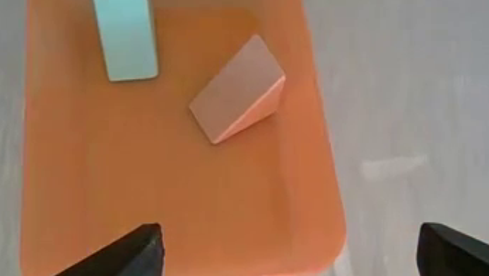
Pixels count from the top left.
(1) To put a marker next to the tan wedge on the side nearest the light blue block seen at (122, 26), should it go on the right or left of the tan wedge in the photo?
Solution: Left.
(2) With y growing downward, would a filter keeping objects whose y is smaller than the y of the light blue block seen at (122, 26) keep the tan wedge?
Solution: No.
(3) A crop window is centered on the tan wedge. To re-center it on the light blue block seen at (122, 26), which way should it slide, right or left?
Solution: Left.
